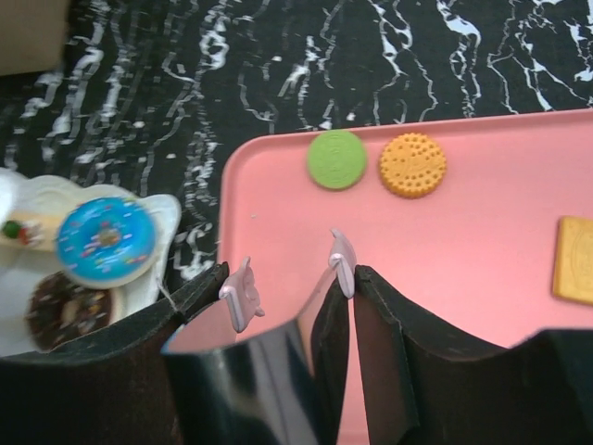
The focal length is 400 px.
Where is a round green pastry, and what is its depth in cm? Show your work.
Location: (337, 153)
Opposite edges: (307, 159), (366, 159)
Span in pixels = 366 - 307 = 59 px
Actual span ≈ 4.4 cm
Depth = focal length · actual span / span in pixels = 400 · 4.4 / 59 = 29.8 cm
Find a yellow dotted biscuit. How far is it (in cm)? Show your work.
Location: (411, 166)
Opposite edges: (388, 189), (435, 143)
Span in pixels = √((435 - 388)² + (189 - 143)²) = 66 px
Actual span ≈ 4.9 cm
Depth = focal length · actual span / span in pixels = 400 · 4.9 / 66 = 29.7 cm
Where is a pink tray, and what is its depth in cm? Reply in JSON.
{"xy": [458, 245], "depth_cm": 27.9}
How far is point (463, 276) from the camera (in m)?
0.27
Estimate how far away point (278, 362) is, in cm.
8.3
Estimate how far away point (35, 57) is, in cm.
36.5
